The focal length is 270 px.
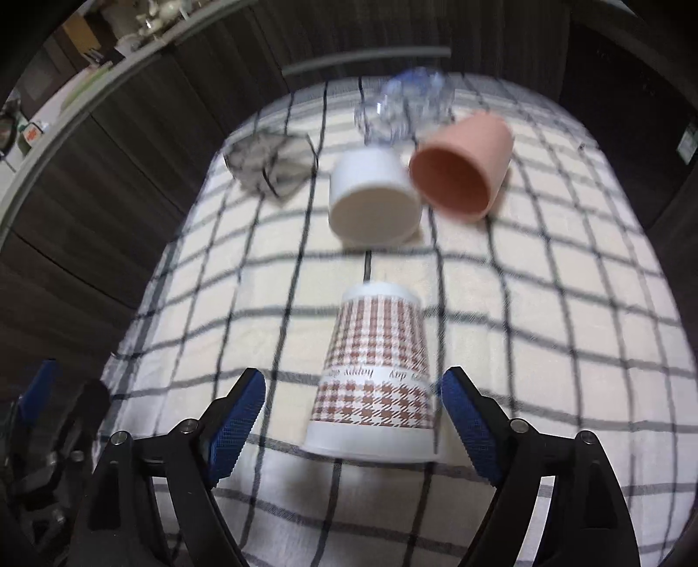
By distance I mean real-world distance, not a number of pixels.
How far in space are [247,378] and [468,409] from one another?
0.288ft

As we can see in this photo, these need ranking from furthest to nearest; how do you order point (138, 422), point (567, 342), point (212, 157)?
point (212, 157) > point (138, 422) > point (567, 342)

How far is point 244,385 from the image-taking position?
0.10m

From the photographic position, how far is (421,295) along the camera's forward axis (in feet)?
0.64

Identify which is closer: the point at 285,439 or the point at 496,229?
the point at 285,439

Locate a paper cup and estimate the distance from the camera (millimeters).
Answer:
(374, 371), 123 millimeters

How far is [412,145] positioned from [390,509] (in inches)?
13.61

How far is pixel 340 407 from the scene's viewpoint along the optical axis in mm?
116

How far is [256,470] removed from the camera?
166 mm

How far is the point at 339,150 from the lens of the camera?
29.0 centimetres

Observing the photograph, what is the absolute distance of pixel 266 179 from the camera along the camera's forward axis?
251 mm

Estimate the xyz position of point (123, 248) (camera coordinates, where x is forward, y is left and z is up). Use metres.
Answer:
(0.602, 0.707, 0.160)

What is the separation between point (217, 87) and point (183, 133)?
0.24 meters

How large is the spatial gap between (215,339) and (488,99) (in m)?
0.48

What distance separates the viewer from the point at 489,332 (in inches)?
6.82

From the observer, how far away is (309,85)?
0.75 meters

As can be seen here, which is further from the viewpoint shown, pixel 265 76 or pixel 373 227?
pixel 265 76

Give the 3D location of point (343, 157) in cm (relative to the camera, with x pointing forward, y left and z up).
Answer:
(19.5, 0.6, 11.5)
